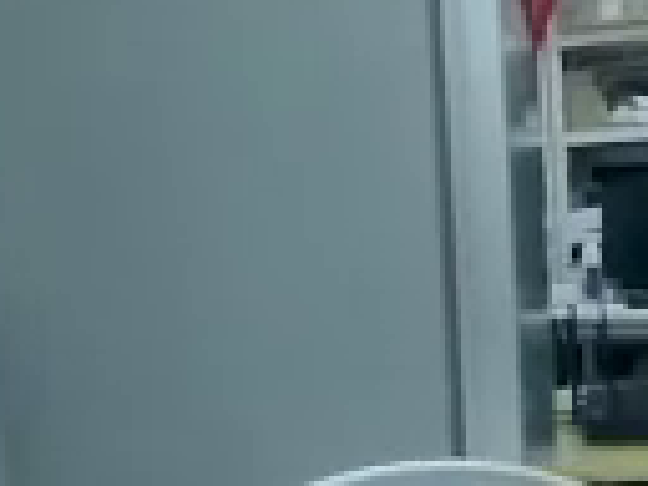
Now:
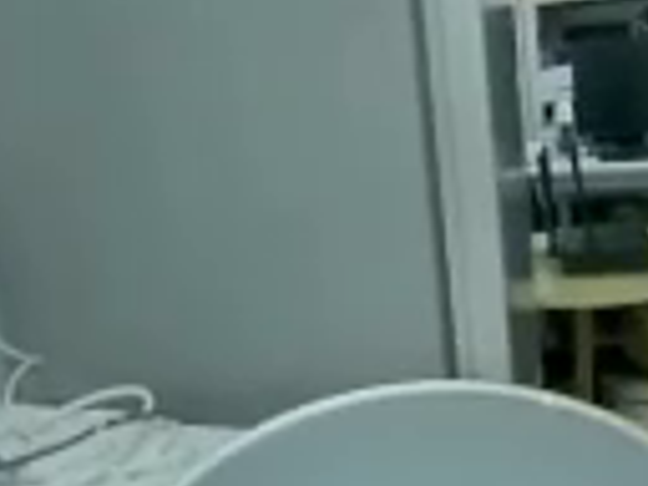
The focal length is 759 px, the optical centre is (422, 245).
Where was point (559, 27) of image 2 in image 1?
[589, 168]
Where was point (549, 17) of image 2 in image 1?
[579, 158]
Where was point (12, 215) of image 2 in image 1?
[22, 373]
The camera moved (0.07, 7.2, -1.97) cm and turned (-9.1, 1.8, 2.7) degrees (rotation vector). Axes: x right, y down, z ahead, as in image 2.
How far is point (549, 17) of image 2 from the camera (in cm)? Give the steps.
Match in image 1: (579, 158)
Lens distortion: small
Without the rotation = (579, 158) rotated by (9.1, -1.8, -2.7) degrees = (552, 26)
Parallax in y = 26 - 17 = 9 px, too small to triangulate
Depth ~ 335.7 cm
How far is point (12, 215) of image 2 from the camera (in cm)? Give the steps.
Match in image 1: (22, 373)
Lens distortion: too large to triangulate
Depth ~ 78.6 cm
